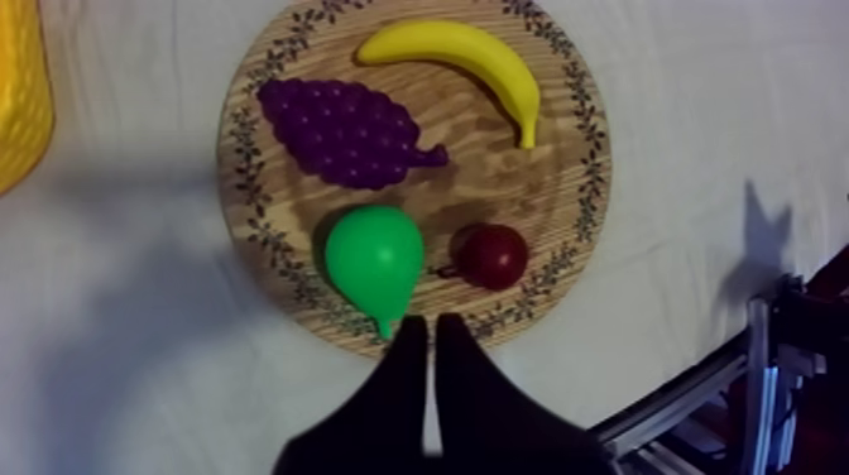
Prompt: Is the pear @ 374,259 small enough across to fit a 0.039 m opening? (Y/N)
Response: N

